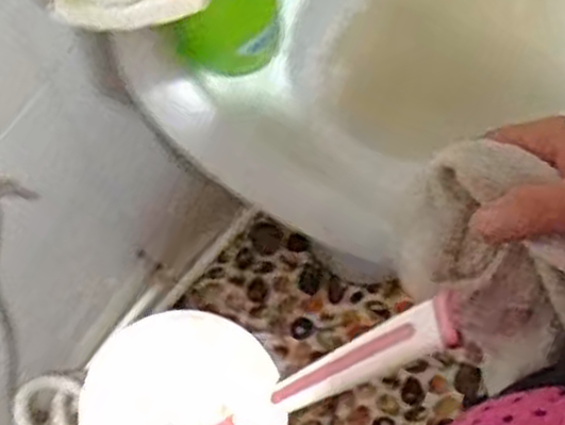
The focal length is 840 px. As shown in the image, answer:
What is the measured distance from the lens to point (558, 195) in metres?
0.374

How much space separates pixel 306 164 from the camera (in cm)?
68.4

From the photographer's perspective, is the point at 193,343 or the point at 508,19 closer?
the point at 193,343

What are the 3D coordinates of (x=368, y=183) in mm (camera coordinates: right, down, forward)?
(71, -24, 702)

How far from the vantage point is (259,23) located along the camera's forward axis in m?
0.669

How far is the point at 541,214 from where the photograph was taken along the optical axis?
378mm

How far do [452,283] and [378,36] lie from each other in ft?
1.624

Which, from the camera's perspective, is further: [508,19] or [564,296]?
[508,19]

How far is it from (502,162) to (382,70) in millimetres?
506

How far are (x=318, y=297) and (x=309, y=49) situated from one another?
65.8 cm

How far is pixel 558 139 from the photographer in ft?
1.294

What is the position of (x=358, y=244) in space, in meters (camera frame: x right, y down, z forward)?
(0.061, 0.026, 0.686)

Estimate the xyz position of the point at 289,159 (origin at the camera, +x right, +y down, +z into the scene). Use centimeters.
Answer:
(0.6, -4.3, 67.9)

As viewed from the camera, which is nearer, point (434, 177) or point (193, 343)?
point (193, 343)

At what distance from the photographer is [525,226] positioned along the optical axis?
0.381m

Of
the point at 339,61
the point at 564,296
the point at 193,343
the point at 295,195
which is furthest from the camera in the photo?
the point at 339,61

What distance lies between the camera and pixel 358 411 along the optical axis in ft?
4.462

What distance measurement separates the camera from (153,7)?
40.2cm

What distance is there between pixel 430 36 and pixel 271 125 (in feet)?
0.876

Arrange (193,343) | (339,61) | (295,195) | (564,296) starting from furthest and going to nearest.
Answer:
(339,61) → (295,195) → (564,296) → (193,343)

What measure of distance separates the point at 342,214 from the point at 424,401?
763 mm

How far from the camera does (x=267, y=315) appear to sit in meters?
1.419

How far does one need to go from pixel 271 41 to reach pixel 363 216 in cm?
16.1
